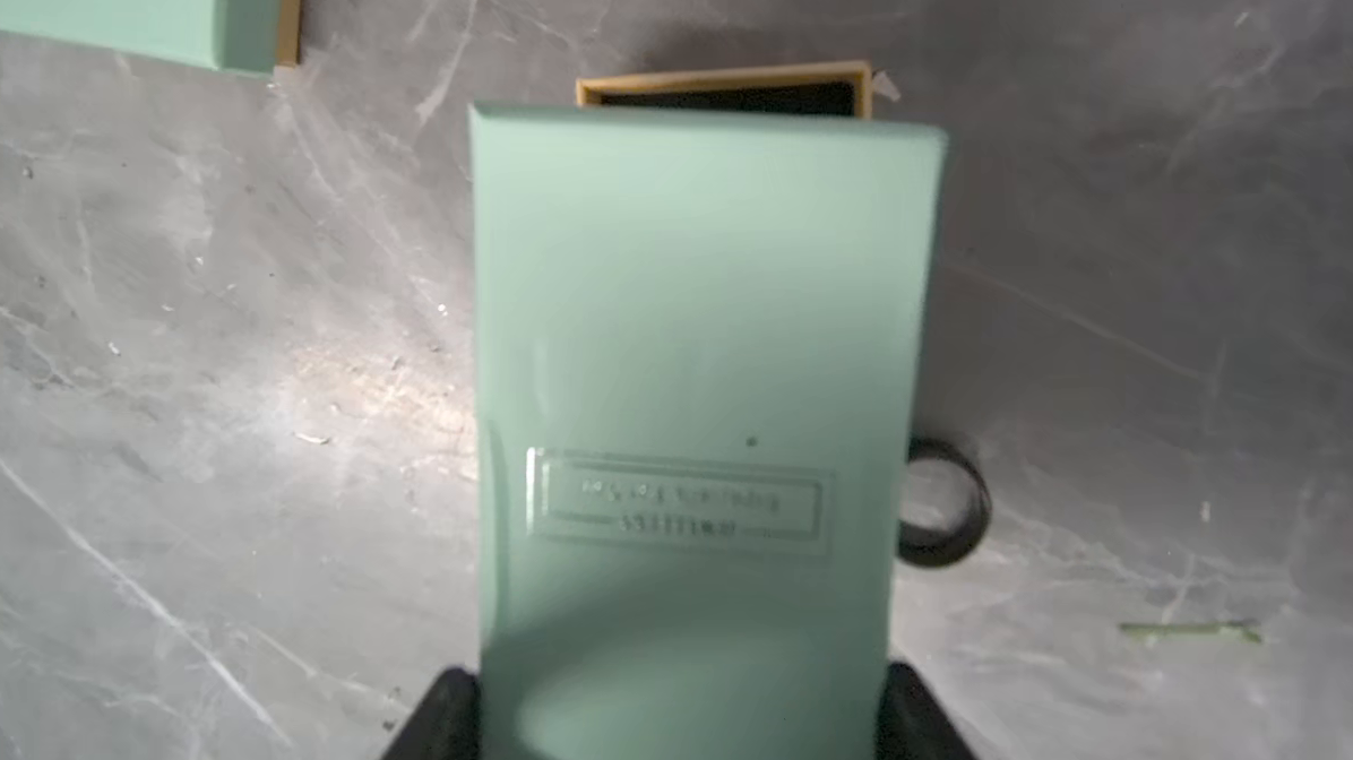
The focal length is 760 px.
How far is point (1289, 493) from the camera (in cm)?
14.5
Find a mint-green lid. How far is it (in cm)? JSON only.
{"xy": [698, 379], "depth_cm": 8.1}
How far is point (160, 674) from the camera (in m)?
0.183
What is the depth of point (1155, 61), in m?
0.138
